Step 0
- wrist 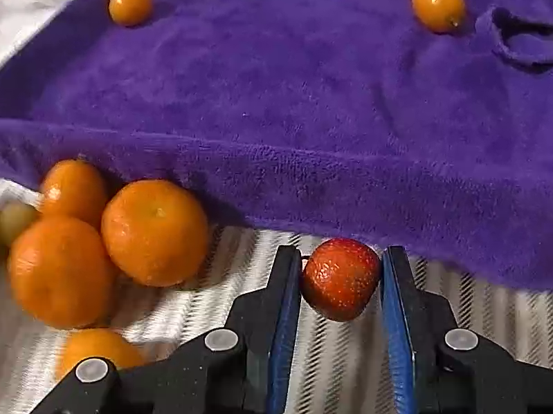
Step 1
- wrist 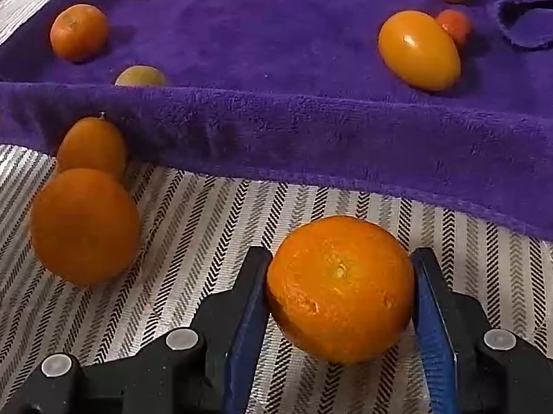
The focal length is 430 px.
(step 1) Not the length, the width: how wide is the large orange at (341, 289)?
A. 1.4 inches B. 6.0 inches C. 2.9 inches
A. 1.4 inches

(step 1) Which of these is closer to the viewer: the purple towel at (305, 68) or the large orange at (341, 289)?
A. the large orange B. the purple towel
A. the large orange

